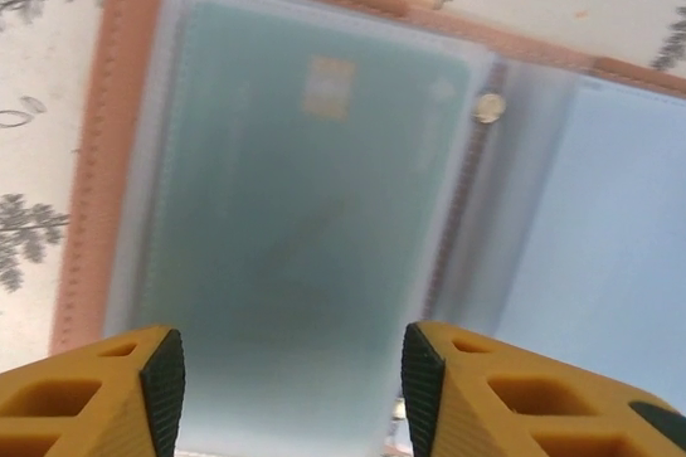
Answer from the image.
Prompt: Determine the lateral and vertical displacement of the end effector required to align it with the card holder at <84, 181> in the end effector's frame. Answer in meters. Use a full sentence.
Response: Aligning the claw with the card holder at <84, 181> in the gripper's frame takes 0.044 meters left and 0.023 meters up.

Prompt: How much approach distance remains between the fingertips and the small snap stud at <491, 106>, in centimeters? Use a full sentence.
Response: The along-axis distance from the fingertips to the small snap stud at <491, 106> works out to 3.4 centimeters.

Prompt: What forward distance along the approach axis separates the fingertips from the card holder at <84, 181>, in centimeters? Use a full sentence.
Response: Measured along the approach axis, the fingertips are short of the card holder at <84, 181> by 2.4 centimeters.

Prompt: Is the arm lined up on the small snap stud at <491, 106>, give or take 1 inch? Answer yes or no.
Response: No.

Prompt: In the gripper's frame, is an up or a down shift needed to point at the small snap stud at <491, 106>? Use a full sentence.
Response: For pointing at the small snap stud at <491, 106>, the required vertical shift in the tool frame is up.

